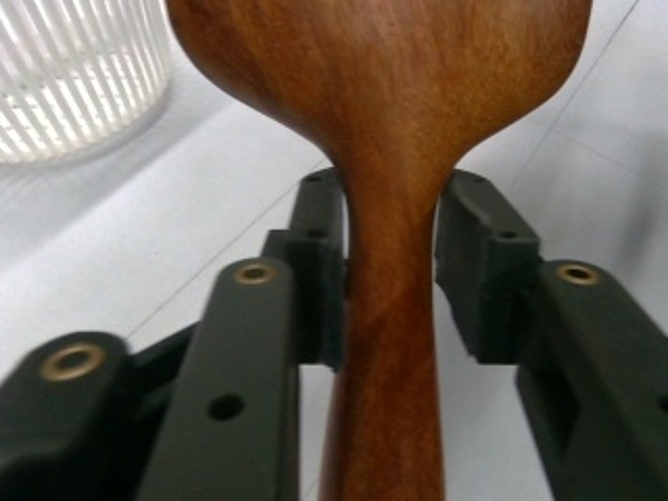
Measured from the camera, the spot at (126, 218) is 21.8 cm away.
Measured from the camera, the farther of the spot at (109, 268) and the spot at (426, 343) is the spot at (109, 268).
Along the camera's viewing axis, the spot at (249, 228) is 22.0 cm out.
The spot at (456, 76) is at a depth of 8.9 cm.
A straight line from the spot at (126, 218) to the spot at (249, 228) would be 5.7 cm long.
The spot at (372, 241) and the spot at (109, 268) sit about 15.4 cm from each other.
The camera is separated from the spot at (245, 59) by 8.6 cm.
